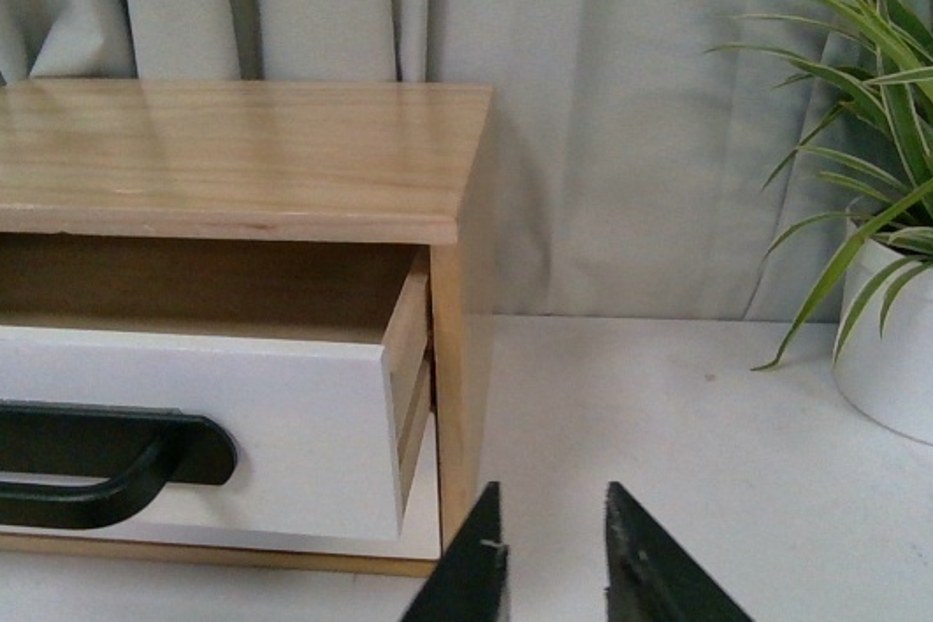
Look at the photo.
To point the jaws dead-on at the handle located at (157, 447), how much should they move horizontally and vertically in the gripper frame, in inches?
Left by 4.4 inches, then down by 2.8 inches.
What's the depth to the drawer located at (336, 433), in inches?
8.8 inches.
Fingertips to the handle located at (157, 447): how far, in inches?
6.5 inches.
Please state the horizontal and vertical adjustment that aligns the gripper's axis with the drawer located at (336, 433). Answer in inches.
Left by 2.1 inches, then down by 2.7 inches.
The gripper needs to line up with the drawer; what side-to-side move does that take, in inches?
Left by 2.1 inches.
